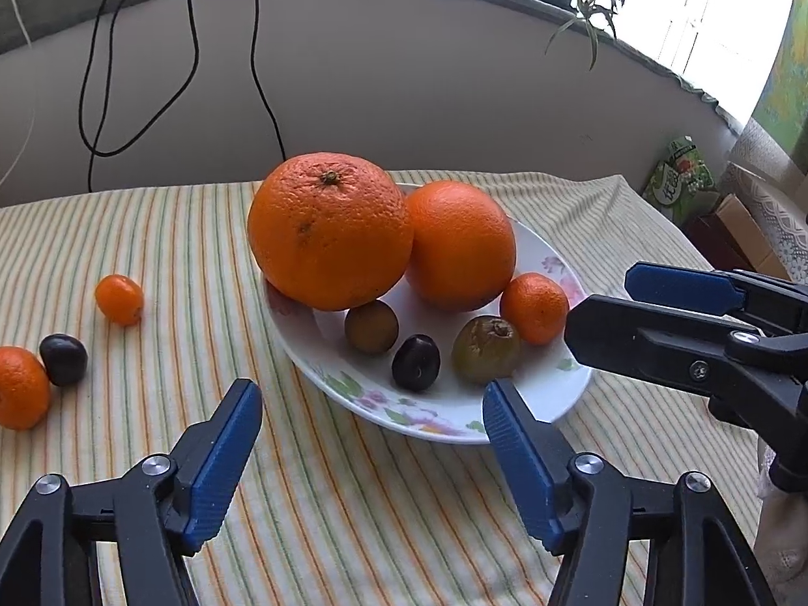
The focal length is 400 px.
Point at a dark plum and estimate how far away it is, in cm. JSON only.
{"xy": [416, 361], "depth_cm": 17.2}
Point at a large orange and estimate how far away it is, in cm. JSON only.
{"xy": [329, 231], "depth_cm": 15.1}
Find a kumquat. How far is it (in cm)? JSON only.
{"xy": [119, 298], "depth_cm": 17.3}
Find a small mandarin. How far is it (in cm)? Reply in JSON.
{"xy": [533, 307], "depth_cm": 18.3}
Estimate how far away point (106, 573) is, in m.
0.095
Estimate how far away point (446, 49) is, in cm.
41.2
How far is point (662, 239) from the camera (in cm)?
35.2
